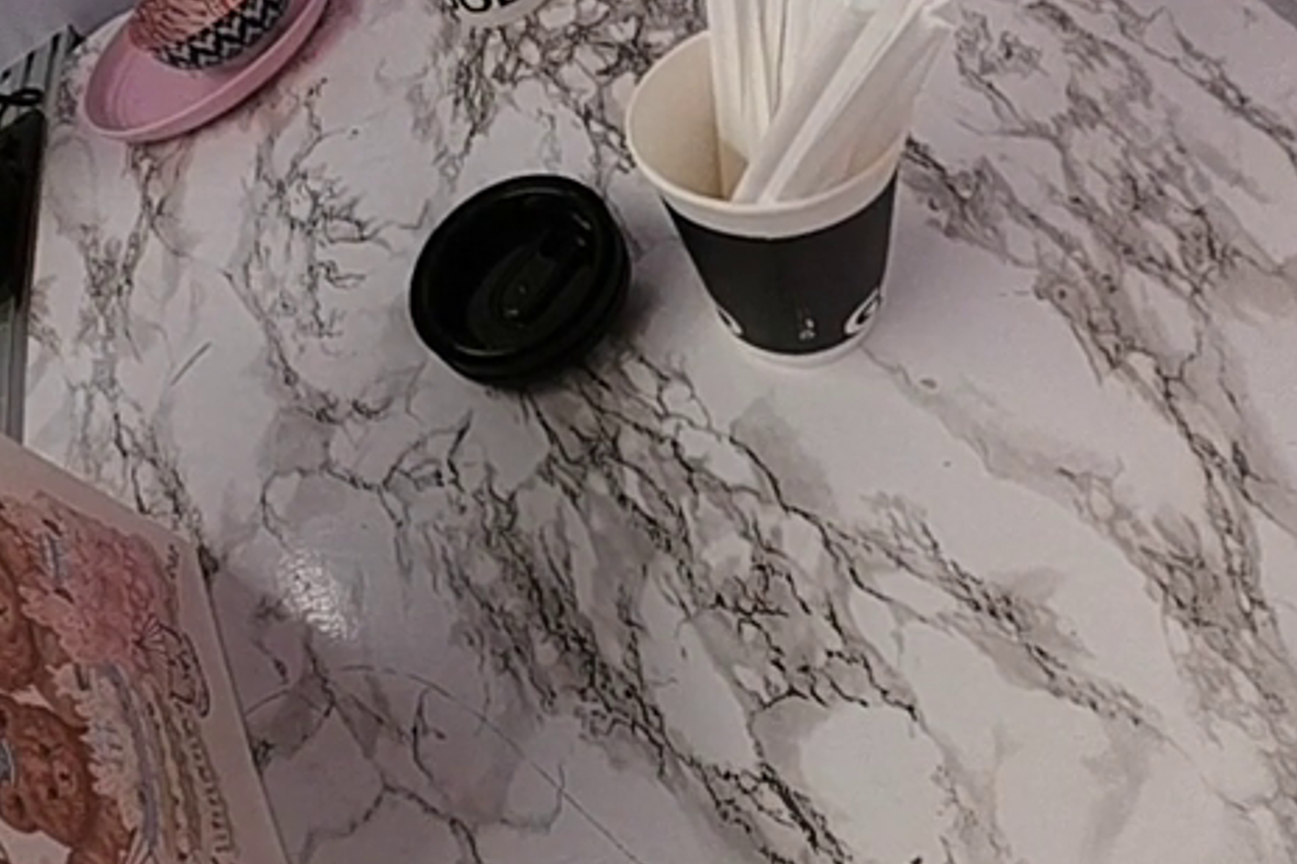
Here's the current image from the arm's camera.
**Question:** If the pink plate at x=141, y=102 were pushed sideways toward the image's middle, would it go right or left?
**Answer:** right

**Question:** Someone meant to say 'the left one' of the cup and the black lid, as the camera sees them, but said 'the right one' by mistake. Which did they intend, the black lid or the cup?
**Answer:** the black lid

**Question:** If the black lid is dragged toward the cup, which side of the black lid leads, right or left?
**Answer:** right

